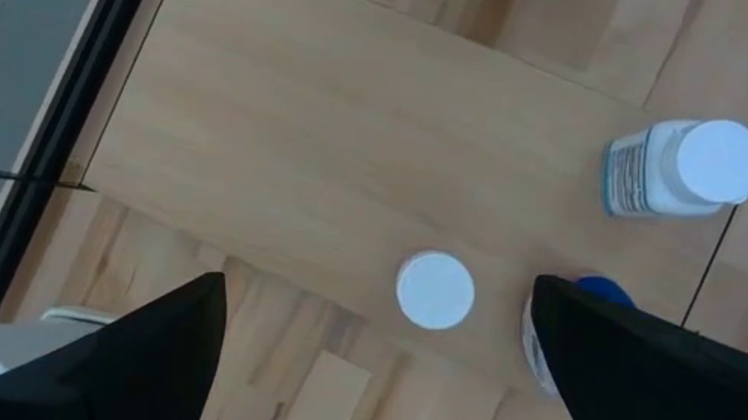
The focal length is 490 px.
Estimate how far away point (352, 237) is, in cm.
32.5
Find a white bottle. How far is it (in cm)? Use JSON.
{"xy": [685, 166], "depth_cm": 22.8}
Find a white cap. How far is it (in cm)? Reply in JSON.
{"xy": [434, 286], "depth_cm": 24.3}
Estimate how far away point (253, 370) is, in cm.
37.5
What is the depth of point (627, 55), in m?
0.355
